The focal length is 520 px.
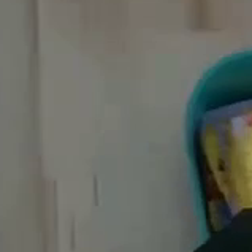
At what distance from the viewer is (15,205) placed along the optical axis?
0.23 m

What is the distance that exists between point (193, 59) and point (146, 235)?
0.09m

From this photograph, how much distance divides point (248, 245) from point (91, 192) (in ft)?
0.51

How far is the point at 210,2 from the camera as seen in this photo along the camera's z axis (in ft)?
0.85

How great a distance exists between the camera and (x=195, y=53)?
0.25 m

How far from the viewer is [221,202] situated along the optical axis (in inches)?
7.96

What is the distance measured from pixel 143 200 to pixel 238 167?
0.184 ft

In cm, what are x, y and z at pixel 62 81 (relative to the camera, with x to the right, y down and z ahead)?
(-2.6, -2.0, 24.7)

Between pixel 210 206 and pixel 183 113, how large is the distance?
0.06m

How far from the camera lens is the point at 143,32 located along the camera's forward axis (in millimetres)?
254

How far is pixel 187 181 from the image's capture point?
0.762 ft

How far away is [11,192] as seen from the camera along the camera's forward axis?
234 mm

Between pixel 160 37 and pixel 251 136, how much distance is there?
8.7 centimetres

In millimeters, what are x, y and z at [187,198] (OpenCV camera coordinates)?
(28, 32, 230)

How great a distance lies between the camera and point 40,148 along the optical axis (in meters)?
0.24

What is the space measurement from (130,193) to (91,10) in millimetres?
90

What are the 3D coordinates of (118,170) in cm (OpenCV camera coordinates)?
(-0.2, 1.9, 23.5)

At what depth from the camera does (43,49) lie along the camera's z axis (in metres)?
0.25
